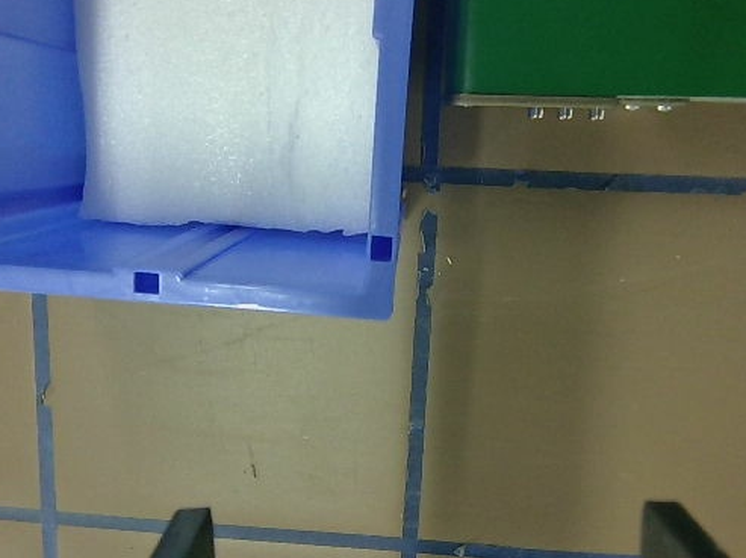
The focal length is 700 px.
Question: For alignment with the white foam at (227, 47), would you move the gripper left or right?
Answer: left

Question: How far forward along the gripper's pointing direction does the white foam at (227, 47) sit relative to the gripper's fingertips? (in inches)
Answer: around 9.4 in

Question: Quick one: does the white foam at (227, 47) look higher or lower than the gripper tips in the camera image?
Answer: higher

